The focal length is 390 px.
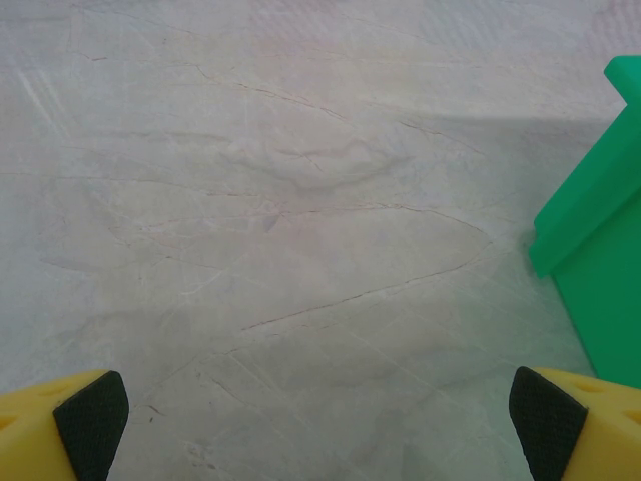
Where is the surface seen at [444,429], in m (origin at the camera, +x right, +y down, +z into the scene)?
(0.045, 0.065, 0.135)

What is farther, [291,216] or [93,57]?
[93,57]

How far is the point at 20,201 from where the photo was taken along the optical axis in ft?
0.601

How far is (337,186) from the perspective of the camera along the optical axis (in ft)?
0.646

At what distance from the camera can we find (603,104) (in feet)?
0.805

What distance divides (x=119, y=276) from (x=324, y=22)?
0.235 metres

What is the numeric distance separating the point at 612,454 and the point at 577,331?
0.111 m

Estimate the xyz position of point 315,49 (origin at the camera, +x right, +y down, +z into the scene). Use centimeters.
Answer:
(0.1, -13.2, 26.9)

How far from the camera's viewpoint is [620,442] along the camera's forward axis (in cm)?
6.1

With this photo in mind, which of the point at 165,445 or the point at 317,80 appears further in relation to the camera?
the point at 317,80

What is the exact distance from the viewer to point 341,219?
0.185 m

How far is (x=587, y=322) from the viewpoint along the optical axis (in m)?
0.148

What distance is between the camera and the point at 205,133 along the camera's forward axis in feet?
0.707

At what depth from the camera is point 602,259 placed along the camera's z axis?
0.452ft

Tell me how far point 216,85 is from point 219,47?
4.4 centimetres

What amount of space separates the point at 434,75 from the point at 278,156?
4.98 inches

